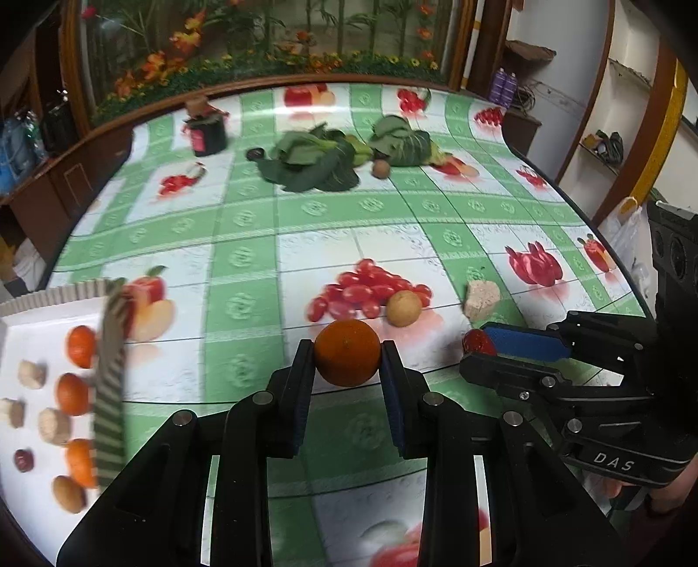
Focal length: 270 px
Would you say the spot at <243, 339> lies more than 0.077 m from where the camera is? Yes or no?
yes
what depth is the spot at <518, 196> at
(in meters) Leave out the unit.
0.330
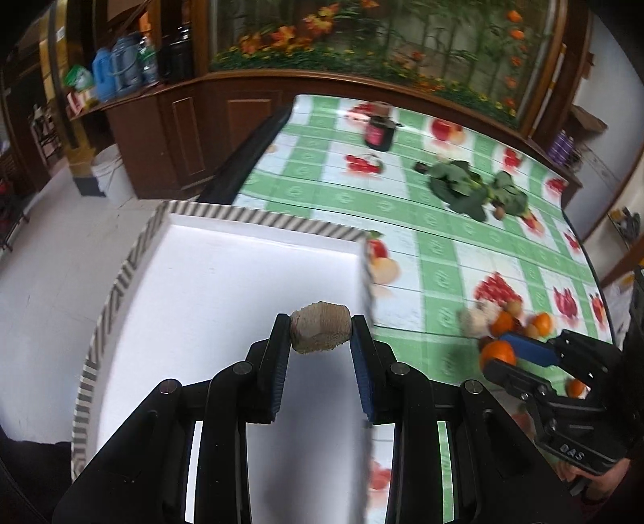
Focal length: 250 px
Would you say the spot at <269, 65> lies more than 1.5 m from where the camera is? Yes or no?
no
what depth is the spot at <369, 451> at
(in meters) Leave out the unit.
0.130
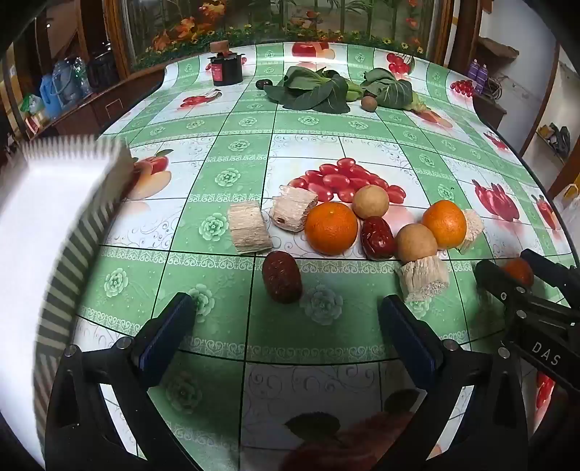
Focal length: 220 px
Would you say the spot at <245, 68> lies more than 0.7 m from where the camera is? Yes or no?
no
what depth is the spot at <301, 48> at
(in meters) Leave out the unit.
0.346
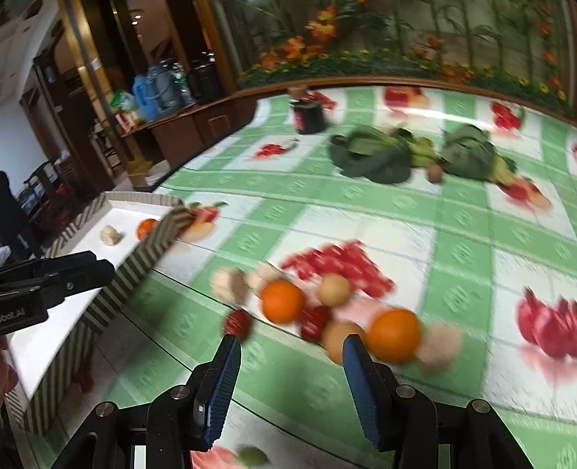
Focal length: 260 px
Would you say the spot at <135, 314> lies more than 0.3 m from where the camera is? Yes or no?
no
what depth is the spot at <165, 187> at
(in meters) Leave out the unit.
0.422
